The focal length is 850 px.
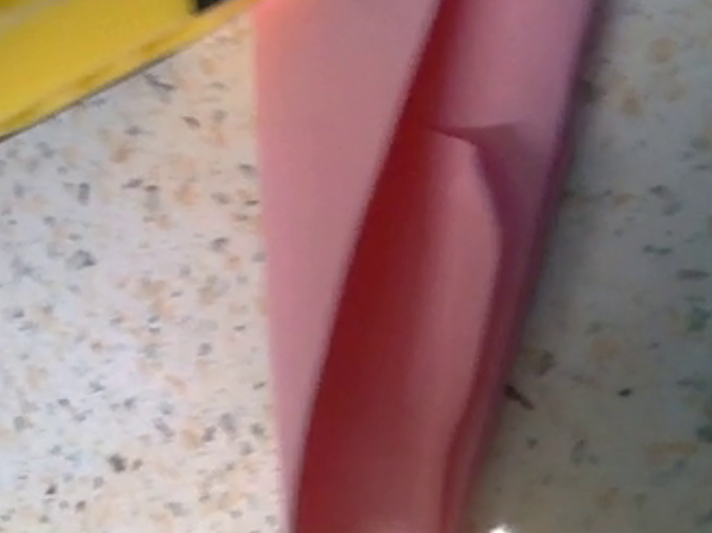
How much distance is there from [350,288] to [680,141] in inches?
1.65

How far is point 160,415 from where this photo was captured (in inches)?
5.44

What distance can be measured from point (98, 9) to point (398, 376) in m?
0.058

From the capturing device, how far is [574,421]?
0.322 feet

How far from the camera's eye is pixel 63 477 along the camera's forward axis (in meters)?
0.156

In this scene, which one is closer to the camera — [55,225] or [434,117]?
[434,117]

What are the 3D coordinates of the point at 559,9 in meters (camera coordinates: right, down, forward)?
(0.021, -0.027, 0.094)

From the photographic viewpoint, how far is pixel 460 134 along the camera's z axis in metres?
0.099

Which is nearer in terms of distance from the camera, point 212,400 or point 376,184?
point 376,184

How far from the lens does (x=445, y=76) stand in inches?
3.92

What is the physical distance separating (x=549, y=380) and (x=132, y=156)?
0.075 m

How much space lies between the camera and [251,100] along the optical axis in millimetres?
120

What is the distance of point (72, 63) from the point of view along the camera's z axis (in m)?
0.102

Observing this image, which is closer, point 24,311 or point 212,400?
point 212,400

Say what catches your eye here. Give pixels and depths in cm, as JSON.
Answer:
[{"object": "paper", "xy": [415, 260], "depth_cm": 10.4}]

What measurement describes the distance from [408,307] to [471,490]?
0.079ft

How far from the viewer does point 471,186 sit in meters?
0.098

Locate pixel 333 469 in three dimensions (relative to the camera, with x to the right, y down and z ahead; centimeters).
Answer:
(-0.3, 2.8, 11.5)
